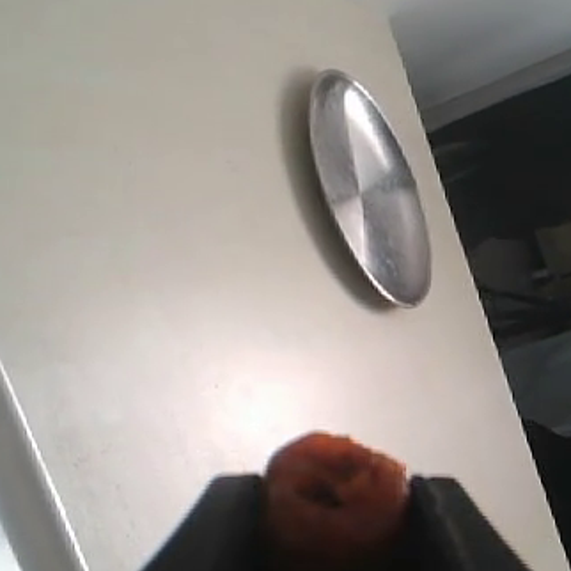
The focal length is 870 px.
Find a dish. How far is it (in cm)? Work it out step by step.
Position in the image: (373, 188)
Edges: (325, 71), (412, 305)
Size in the image = √((412 − 325)² + (305 − 71)²) = 250 px
Physical size ≈ 19.6 cm
Distance from the camera = focal length × physical size / size in the image = 870 × 19.6 / 250 = 68.2 cm
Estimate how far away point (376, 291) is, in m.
0.674
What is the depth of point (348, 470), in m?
0.117
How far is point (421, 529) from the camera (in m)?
0.105
